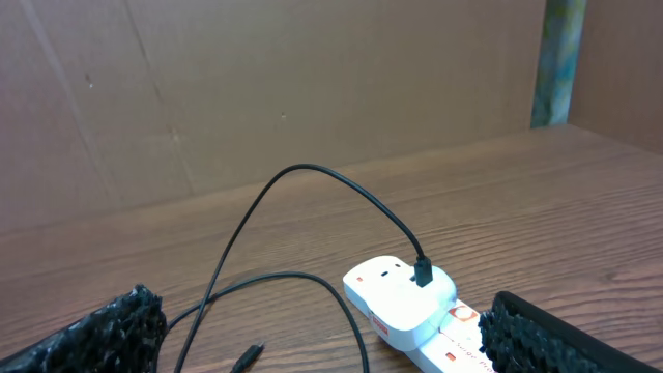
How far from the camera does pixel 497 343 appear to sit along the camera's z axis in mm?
90

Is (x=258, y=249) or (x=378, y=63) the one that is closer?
(x=258, y=249)

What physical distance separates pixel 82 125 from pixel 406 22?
569 millimetres

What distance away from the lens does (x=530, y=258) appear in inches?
13.67

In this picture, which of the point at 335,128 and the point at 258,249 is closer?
the point at 258,249

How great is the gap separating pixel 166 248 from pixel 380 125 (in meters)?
0.410

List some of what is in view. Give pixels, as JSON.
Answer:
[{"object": "charger", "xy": [301, 168]}]

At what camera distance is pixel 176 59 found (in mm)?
538

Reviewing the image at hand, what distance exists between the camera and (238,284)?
1.248 ft

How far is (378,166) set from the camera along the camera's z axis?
613mm

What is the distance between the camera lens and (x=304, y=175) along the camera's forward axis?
0.626 meters

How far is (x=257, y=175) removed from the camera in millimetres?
631

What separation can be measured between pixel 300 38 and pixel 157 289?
42.2cm

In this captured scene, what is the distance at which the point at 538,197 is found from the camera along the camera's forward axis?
0.444 meters

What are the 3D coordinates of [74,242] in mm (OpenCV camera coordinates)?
(-413, 95, 540)

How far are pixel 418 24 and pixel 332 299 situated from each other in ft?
1.521

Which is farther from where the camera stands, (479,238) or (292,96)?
(292,96)

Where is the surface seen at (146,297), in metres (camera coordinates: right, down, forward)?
(-0.047, 0.029, 0.087)
